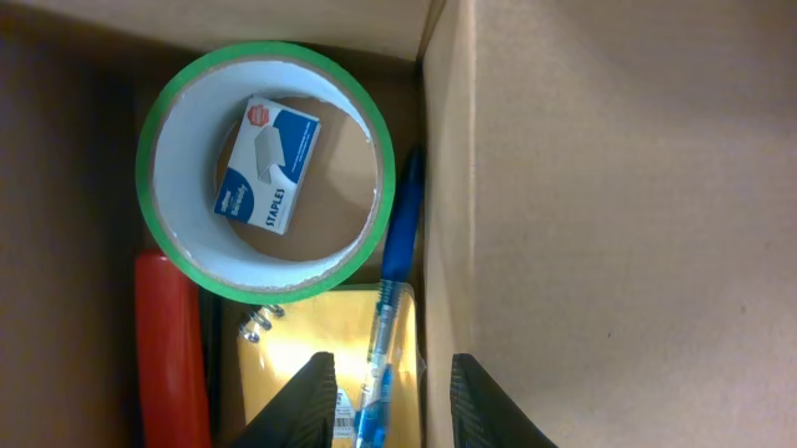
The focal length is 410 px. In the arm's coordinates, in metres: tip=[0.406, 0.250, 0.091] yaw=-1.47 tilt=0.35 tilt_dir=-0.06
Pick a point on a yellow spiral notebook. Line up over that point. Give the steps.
Yellow spiral notebook: pixel (293, 355)
Spot straight below the gripper: (384, 292)
Offset right in the picture ≈ -0.040 m
Offset up in the picture ≈ -0.029 m
Picture right, in the arm's axes = (cos(yaw), sin(yaw)) = (cos(-1.47), sin(-1.47)) = (0.101, -0.995)
Picture up, in the arm's axes = (-sin(yaw), cos(yaw)) = (0.995, 0.101)
Move = offset right × picture right + offset up × picture up = -0.040 × (0.101, -0.995) + (-0.029) × (0.995, 0.101) = (-0.033, 0.037) m
Target = tip + move = (0.406, 0.250) + (-0.033, 0.037) = (0.373, 0.287) m
Length of the move = √((-0.033)² + 0.037²) = 0.050 m
Already lined up (within 0.02 m)? 0.050 ≥ 0.02, so no
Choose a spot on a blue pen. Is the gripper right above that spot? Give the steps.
Blue pen: pixel (397, 269)
Spot straight below the gripper: (384, 292)
Offset right in the picture ≈ 0.005 m
Offset up in the picture ≈ 0.010 m
Picture right, in the arm's axes = (cos(yaw), sin(yaw)) = (cos(-1.47), sin(-1.47)) = (0.101, -0.995)
Picture up, in the arm's axes = (-sin(yaw), cos(yaw)) = (0.995, 0.101)
Move = offset right × picture right + offset up × picture up = 0.005 × (0.101, -0.995) + 0.010 × (0.995, 0.101) = (0.010, -0.004) m
Target = tip + move = (0.406, 0.250) + (0.010, -0.004) = (0.416, 0.246) m
Length of the move = √(0.010² + (-0.004)²) = 0.011 m
Lined up (within 0.02 m)? 0.011 < 0.02, so yes
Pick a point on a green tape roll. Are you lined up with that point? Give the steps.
Green tape roll: pixel (355, 213)
Spot straight below the gripper: (384, 292)
Offset right in the picture ≈ -0.014 m
Offset up in the picture ≈ 0.032 m
Picture right, in the arm's axes = (cos(yaw), sin(yaw)) = (cos(-1.47), sin(-1.47)) = (0.101, -0.995)
Picture up, in the arm's axes = (-sin(yaw), cos(yaw)) = (0.995, 0.101)
Move = offset right × picture right + offset up × picture up = -0.014 × (0.101, -0.995) + 0.032 × (0.995, 0.101) = (0.030, 0.017) m
Target = tip + move = (0.406, 0.250) + (0.030, 0.017) = (0.436, 0.267) m
Length of the move = √(0.030² + 0.017²) = 0.034 m
Lined up (within 0.02 m)? 0.034 ≥ 0.02, so no
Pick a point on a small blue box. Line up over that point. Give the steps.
Small blue box: pixel (265, 164)
Spot straight below the gripper: (384, 292)
Offset right in the picture ≈ -0.051 m
Offset up in the picture ≈ 0.053 m
Picture right, in the arm's axes = (cos(yaw), sin(yaw)) = (cos(-1.47), sin(-1.47)) = (0.101, -0.995)
Picture up, in the arm's axes = (-sin(yaw), cos(yaw)) = (0.995, 0.101)
Move = offset right × picture right + offset up × picture up = -0.051 × (0.101, -0.995) + 0.053 × (0.995, 0.101) = (0.048, 0.056) m
Target = tip + move = (0.406, 0.250) + (0.048, 0.056) = (0.454, 0.306) m
Length of the move = √(0.048² + 0.056²) = 0.074 m
Already lined up (within 0.02 m)? 0.074 ≥ 0.02, so no
